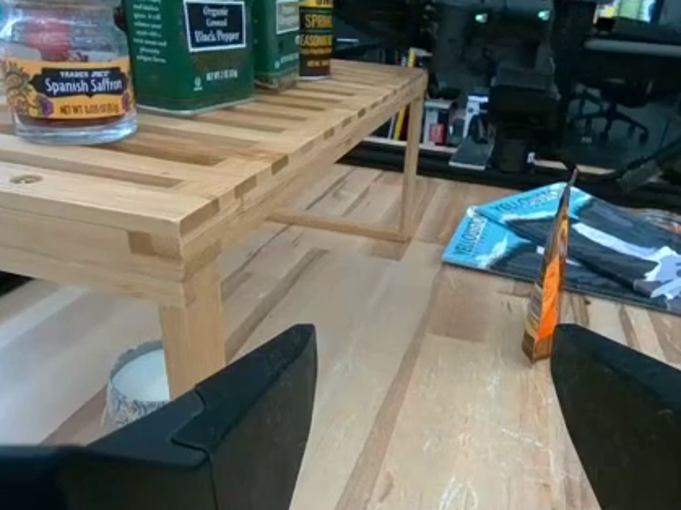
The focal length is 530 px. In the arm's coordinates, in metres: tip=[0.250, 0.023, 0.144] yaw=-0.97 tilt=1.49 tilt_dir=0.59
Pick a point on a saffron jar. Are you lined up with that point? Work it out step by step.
Saffron jar: at (62, 54)
Spot straight below the gripper: below the picture
Offset right in the picture ≈ -0.118 m
Offset up in the picture ≈ 0.095 m
Picture right, in the arm's axes = (cos(yaw), sin(yaw)) = (cos(-0.97), sin(-0.97)) = (0.565, -0.825)
Picture up, in the arm's axes = (-sin(yaw), cos(yaw)) = (0.825, 0.565)
Move = offset right × picture right + offset up × picture up = -0.118 × (0.565, -0.825) + 0.095 × (0.825, 0.565) = (0.012, 0.151) m
Target = tip + move = (0.250, 0.023) + (0.012, 0.151) = (0.262, 0.174) m
Length of the move = √(0.012² + 0.151²) = 0.151 m
Lined up (within 0.02 m)? 0.151 ≥ 0.02, so no
